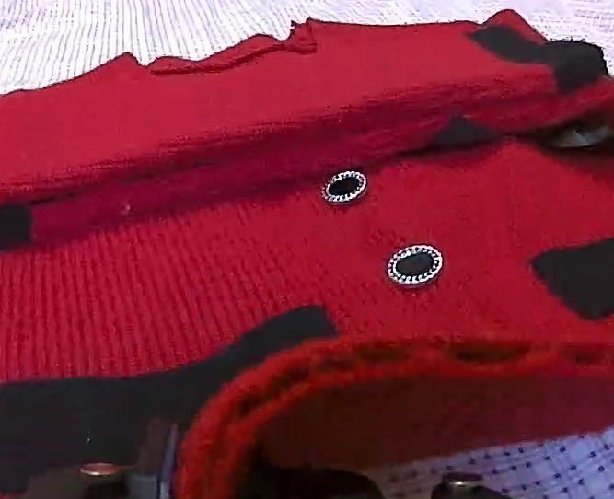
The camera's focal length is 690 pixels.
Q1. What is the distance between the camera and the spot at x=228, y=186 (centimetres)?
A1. I'd estimate 31 centimetres.

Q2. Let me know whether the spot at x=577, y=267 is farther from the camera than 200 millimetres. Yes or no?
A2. Yes.

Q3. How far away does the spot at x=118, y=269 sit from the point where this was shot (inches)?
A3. That's 11 inches.

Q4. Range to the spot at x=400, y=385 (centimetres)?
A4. Roughly 11 centimetres from the viewpoint.

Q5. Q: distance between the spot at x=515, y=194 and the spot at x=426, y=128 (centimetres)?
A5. Somewhere around 6 centimetres.

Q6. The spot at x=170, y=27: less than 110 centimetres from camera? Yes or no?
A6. Yes.

